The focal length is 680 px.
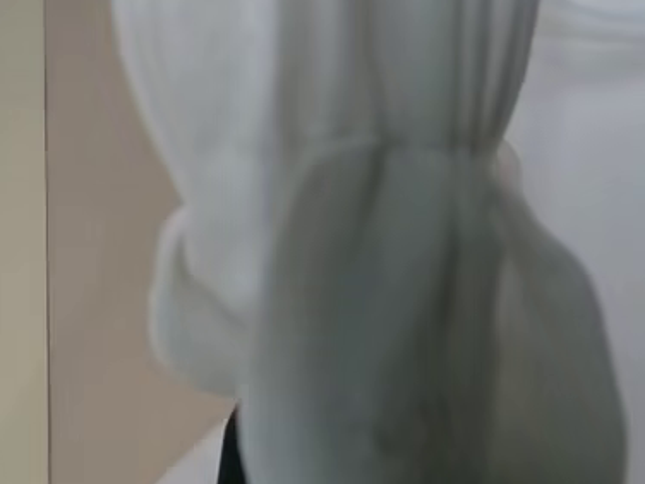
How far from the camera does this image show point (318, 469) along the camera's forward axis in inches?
2.59

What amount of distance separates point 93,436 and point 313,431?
0.809 ft

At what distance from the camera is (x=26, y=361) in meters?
0.326

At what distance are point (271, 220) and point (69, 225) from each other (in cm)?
30.9

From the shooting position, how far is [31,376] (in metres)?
0.319

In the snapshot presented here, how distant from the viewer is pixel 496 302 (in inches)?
2.83

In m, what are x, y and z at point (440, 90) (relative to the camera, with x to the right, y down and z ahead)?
(0.012, -0.016, 0.071)

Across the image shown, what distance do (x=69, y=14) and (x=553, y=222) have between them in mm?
371

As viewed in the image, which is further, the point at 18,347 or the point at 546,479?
the point at 18,347

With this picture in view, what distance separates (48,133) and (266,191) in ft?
1.216

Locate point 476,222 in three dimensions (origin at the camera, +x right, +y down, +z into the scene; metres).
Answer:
(0.016, -0.002, 0.070)

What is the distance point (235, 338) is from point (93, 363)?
0.799 feet

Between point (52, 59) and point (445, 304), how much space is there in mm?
435

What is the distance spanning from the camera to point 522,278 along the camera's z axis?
75 mm

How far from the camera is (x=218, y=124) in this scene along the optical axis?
74mm

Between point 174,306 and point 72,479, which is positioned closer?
point 174,306

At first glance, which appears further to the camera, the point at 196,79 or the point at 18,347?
the point at 18,347

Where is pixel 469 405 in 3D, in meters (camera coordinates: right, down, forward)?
(0.015, 0.017, 0.069)

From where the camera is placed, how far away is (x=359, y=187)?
0.069 meters

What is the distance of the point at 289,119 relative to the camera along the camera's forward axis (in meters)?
0.071

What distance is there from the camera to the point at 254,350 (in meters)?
0.070
